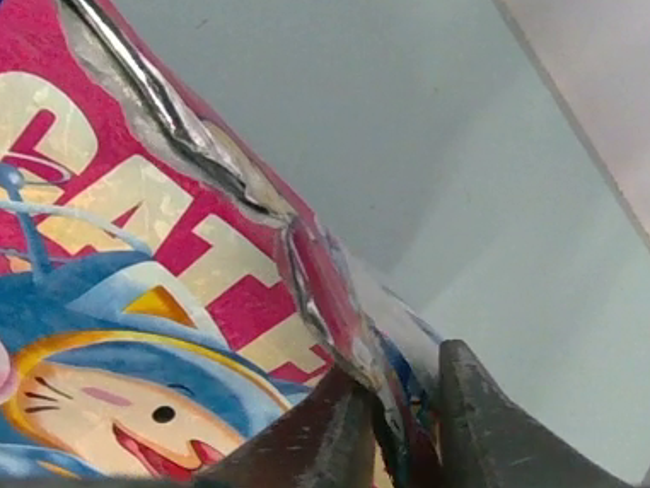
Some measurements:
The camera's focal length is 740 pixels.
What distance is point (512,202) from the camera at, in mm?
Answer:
556
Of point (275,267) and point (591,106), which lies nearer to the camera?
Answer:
point (275,267)
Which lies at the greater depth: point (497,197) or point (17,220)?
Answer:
point (497,197)
